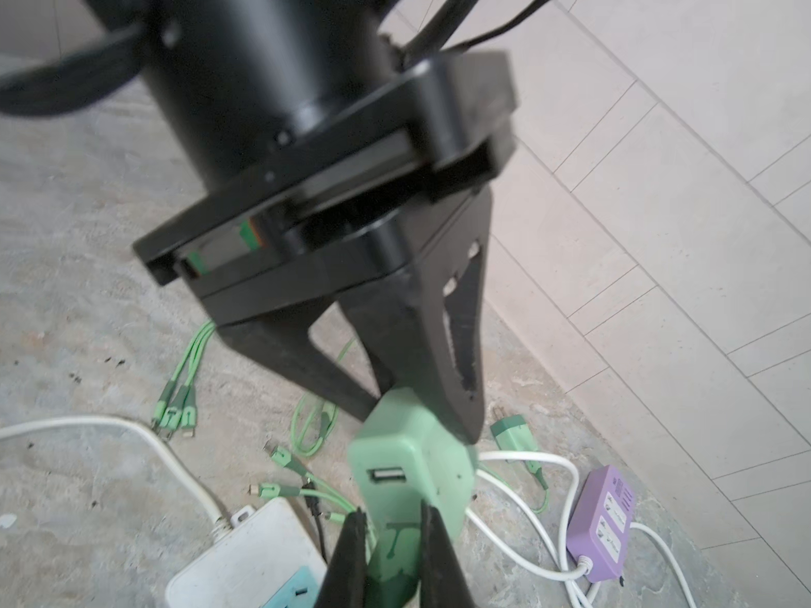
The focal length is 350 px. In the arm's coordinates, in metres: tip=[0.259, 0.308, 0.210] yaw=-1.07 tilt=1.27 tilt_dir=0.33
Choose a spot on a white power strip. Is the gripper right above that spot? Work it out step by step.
White power strip: pixel (222, 587)
Where the gripper would land: (390, 533)
Offset right in the picture ≈ -0.019 m
Offset up in the picture ≈ 0.011 m (measured in the arm's xy plane; from this camera angle, the point appears below the landing spot)
Picture right, in the arm's axes = (cos(yaw), sin(yaw)) = (cos(-1.07), sin(-1.07)) = (0.480, -0.877)
Picture up, in the arm's axes = (-sin(yaw), cos(yaw)) = (0.877, 0.480)
Move = offset right × picture right + offset up × picture up = -0.019 × (0.480, -0.877) + 0.011 × (0.877, 0.480) = (0.001, 0.022) m
New position = tip + move = (0.259, 0.308) + (0.001, 0.022) = (0.260, 0.330) m
Length of the move = √(0.001² + 0.022²) = 0.022 m
Lined up (within 0.02 m)? 0.022 ≥ 0.02, so no
